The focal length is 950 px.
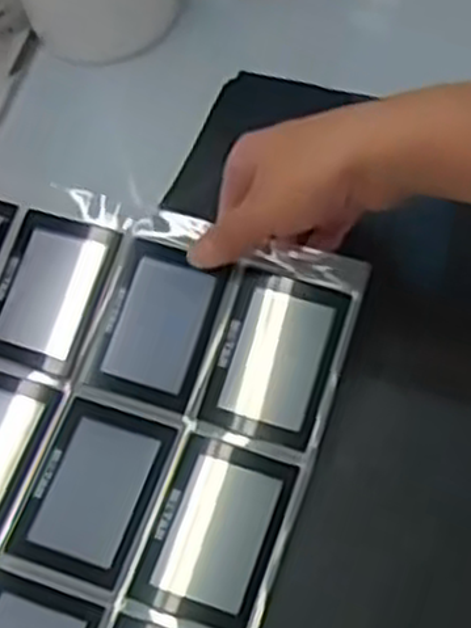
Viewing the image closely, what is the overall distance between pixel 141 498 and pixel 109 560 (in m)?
0.033

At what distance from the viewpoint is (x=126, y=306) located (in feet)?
1.755

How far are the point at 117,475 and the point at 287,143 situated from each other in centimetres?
19.4

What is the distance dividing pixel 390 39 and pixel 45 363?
331 mm

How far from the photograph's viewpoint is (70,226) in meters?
0.555

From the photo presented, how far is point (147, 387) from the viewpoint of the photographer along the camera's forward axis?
52.2 centimetres

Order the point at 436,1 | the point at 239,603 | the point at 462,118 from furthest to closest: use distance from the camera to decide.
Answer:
the point at 436,1, the point at 239,603, the point at 462,118

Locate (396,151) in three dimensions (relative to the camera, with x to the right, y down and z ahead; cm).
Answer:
(7.2, -7.3, 41.9)

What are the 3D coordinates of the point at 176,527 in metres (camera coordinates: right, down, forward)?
(-0.029, 0.107, 0.493)

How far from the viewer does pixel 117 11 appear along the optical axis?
639 mm

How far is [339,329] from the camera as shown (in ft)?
1.674

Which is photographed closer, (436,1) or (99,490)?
(99,490)

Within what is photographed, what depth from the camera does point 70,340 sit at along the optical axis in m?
0.542

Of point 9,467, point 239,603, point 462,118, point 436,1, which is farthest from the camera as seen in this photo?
point 436,1

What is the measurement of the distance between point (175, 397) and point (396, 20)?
1.048ft

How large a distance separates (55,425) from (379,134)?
23.6cm

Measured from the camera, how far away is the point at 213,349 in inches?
20.46

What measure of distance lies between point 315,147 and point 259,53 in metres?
0.257

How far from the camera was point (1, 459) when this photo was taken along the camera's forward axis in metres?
0.524

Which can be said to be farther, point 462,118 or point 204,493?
point 204,493

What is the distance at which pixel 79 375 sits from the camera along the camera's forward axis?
531 mm

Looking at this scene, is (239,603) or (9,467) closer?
(239,603)

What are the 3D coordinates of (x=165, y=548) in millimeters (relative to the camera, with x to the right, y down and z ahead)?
(-34, 116, 488)
